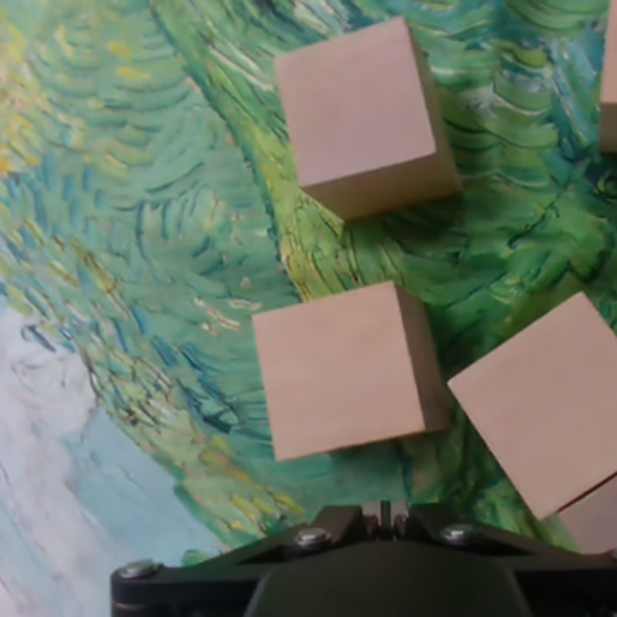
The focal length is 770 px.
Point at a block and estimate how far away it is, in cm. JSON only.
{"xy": [568, 410], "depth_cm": 27.4}
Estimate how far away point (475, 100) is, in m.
0.356
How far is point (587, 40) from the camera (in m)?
0.350
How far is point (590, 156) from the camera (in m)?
0.342
